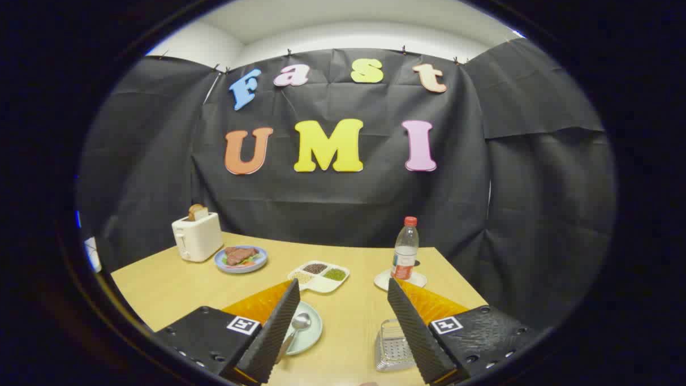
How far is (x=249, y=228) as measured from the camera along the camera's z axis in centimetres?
89.4

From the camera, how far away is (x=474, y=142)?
0.760m

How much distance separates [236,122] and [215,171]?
357 mm

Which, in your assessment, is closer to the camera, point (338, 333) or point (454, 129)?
point (338, 333)

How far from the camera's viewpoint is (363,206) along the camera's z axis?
87.4 centimetres

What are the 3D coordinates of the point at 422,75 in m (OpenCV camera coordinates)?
(0.483, -0.859, 0.825)

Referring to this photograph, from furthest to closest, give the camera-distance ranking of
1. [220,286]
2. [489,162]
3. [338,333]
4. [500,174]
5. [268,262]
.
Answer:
[489,162], [500,174], [268,262], [220,286], [338,333]

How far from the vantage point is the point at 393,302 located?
0.376 feet

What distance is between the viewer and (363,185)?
87.3cm

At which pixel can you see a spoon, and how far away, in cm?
(297, 327), 25.7 cm

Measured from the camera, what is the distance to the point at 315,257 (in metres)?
0.634

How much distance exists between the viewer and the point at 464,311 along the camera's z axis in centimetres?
6.7

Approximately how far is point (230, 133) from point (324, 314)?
112.1 centimetres

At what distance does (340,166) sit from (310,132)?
0.863 feet

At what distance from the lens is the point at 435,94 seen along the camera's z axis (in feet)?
2.700

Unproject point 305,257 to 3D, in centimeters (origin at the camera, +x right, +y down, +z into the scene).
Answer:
(-14.1, 27.1, 62.3)

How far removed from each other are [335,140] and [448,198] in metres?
0.671

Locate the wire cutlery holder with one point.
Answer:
(392, 347)

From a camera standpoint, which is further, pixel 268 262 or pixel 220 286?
pixel 268 262
